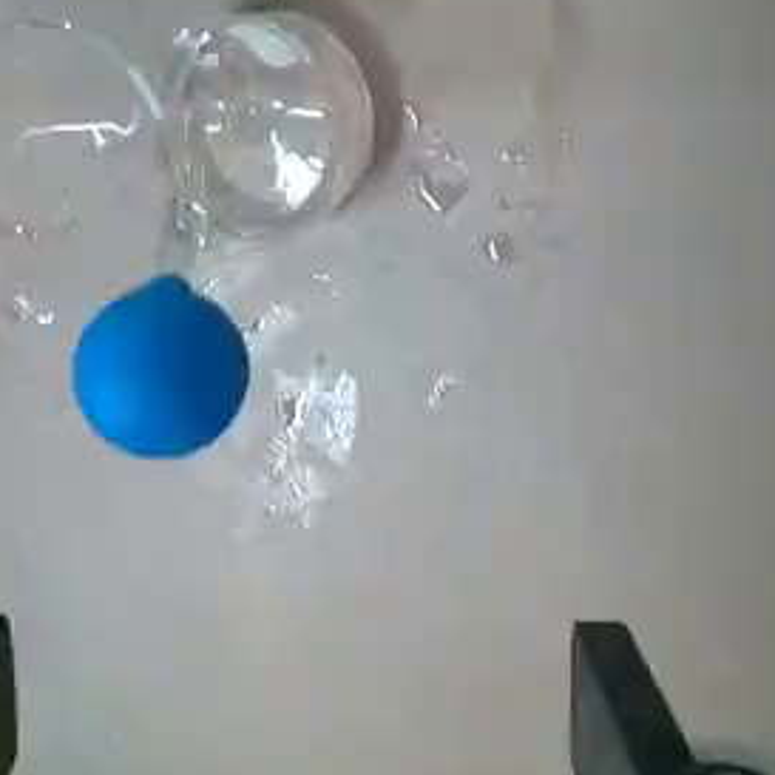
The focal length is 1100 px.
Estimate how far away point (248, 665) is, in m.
0.49
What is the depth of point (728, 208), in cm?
34.8
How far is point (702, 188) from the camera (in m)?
0.35
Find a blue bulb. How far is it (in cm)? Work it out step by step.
Position in the image: (163, 356)
Endpoints: (82, 411), (240, 332)
Size in the image = √((240 − 82)² + (411 − 332)²) = 177 px
Actual size ≈ 3.4 cm
Distance from the camera = focal length × actual size / size in the image = 1100 × 3.4 / 177 = 21.1 cm
